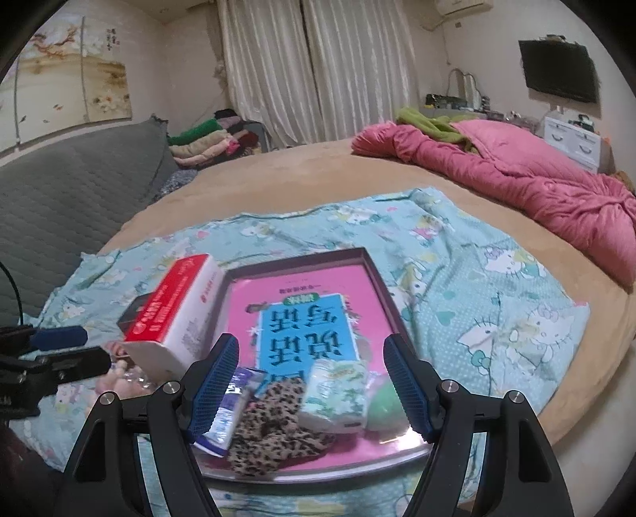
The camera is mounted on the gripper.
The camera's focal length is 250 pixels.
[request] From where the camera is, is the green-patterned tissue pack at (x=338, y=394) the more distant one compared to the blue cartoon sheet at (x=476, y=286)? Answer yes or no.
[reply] no
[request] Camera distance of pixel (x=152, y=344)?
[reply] It's roughly 19.9 centimeters from the lens.
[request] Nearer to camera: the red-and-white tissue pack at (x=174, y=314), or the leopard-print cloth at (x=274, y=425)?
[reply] It looks like the leopard-print cloth is nearer.
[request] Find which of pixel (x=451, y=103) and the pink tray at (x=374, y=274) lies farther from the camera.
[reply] Pixel (x=451, y=103) is farther.
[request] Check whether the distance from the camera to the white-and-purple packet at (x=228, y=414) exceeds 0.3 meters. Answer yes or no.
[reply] no
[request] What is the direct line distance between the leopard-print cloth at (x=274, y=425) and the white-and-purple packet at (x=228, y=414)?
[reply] It comes to 4.1 centimeters.
